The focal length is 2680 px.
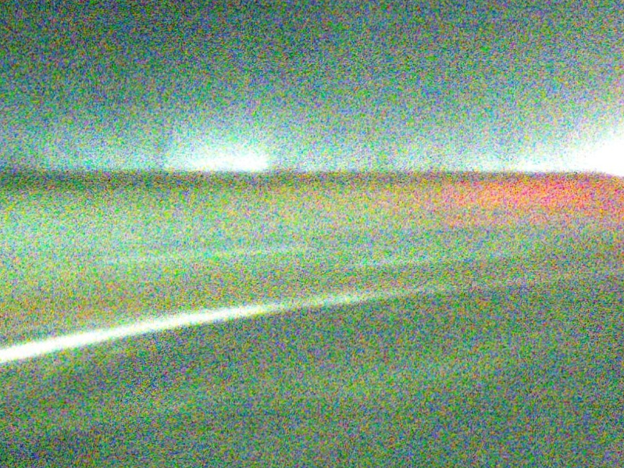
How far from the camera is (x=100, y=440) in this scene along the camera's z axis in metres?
13.3

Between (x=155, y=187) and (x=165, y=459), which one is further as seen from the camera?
(x=155, y=187)

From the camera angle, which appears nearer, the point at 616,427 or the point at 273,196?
the point at 616,427

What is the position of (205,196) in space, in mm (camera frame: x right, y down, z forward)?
(-1926, -675, 48532)

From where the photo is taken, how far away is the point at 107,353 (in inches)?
743

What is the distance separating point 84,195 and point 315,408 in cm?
2984

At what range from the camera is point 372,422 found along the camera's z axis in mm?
14361

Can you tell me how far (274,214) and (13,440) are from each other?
1498 inches

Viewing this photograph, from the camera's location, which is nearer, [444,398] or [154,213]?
[444,398]

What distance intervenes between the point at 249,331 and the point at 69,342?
3399 mm

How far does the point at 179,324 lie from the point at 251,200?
2898 centimetres

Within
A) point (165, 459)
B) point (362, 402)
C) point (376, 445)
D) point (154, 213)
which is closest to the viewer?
point (165, 459)

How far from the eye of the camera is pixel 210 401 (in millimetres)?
14975

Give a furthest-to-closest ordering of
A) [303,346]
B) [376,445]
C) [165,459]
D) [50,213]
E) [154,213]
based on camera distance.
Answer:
[154,213] > [50,213] > [303,346] > [376,445] > [165,459]

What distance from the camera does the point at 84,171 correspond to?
159 ft

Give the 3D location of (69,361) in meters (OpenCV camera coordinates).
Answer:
(-1.65, 0.86, 18.28)

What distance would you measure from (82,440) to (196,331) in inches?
298

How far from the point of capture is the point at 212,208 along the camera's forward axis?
48.6 m

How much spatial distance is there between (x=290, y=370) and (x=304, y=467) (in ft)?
17.0

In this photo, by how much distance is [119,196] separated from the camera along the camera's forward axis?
46.0 meters

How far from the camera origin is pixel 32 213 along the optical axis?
43.5 metres

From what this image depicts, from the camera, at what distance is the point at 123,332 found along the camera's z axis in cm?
1991

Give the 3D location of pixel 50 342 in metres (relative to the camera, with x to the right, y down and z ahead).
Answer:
(-1.81, 0.75, 18.66)
